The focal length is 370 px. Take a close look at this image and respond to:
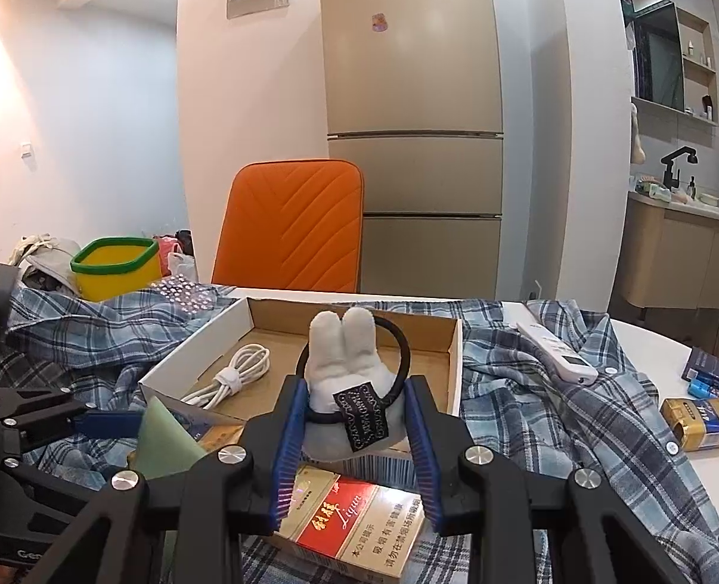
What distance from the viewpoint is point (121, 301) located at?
16.40 inches

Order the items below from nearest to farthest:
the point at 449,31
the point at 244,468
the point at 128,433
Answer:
the point at 244,468 < the point at 128,433 < the point at 449,31

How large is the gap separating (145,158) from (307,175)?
9.599ft

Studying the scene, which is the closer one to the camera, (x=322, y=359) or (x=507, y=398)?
(x=322, y=359)

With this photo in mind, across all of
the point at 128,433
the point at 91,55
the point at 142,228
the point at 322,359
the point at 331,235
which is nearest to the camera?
the point at 322,359

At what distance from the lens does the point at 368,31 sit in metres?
0.882

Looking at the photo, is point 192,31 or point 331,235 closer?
point 331,235

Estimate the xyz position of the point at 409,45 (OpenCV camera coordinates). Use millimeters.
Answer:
(146, -714, 882)

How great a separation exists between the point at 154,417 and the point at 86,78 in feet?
10.513

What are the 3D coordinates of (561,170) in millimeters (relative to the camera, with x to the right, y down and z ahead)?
(706, -425, 1091)

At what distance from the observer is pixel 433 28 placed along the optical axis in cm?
84.8

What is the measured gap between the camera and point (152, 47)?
2442 millimetres

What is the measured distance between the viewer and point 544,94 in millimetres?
1157

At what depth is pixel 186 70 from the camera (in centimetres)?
147.5

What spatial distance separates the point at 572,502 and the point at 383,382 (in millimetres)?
74

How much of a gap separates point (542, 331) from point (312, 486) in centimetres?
29.7

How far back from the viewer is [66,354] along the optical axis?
0.266 m

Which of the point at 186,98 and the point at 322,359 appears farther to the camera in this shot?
the point at 186,98

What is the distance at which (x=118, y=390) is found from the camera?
0.904 ft

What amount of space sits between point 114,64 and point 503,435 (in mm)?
3520

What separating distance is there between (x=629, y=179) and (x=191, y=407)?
149.6cm

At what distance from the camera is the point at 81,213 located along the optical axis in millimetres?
2237

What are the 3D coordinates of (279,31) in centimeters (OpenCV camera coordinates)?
(-36.3, -120.0, 134.6)
